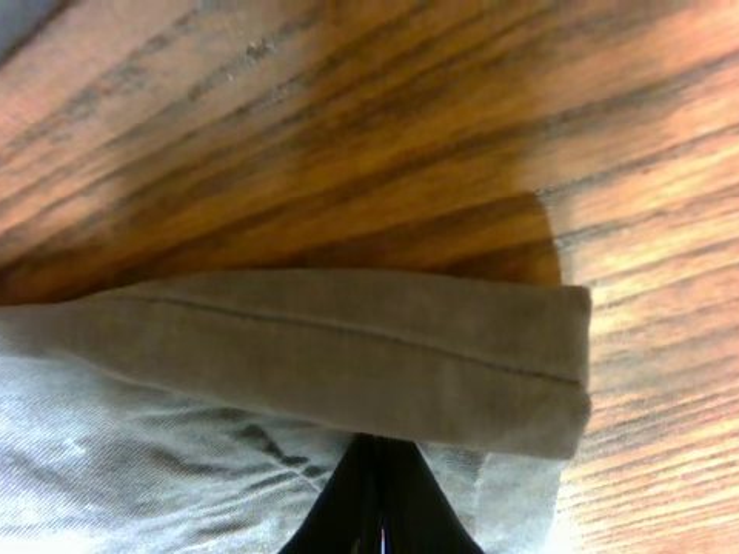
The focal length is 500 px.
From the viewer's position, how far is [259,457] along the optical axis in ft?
0.30

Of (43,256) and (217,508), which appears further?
(217,508)

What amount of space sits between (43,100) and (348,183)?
0.04 m

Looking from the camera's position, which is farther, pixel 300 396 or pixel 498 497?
pixel 498 497

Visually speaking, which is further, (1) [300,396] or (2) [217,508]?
(2) [217,508]

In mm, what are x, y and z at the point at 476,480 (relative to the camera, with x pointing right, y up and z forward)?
(21, -40, 97)

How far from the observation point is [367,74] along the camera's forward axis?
6.0 cm

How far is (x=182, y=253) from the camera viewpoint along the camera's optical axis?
7.4 cm

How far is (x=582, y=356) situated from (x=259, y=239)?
5.3cm

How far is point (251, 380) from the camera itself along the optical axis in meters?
0.08

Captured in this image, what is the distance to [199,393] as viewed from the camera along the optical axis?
0.08 metres

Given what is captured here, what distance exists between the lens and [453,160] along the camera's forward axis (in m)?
0.07

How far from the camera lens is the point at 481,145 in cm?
6.4

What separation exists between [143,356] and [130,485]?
0.04 m

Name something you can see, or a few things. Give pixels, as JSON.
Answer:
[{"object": "raised hem band", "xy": [353, 363]}]

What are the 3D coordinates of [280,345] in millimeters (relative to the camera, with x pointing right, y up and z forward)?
(-13, -10, 77)

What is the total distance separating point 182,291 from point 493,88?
0.05 metres

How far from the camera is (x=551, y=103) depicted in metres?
0.06
